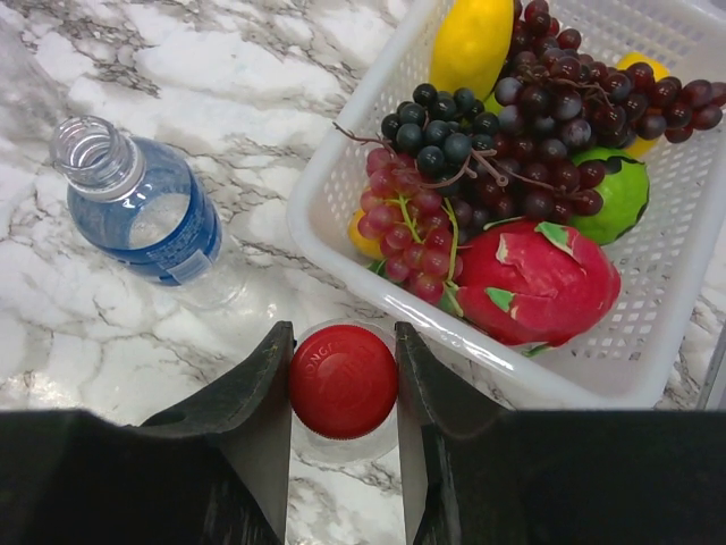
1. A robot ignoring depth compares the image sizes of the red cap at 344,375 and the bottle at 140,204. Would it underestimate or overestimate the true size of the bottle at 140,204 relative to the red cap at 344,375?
Underestimate
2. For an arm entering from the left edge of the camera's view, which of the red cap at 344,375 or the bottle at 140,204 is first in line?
The bottle
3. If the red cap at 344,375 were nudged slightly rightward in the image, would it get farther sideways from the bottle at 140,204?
Yes
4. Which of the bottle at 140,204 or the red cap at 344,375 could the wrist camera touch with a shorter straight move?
The red cap
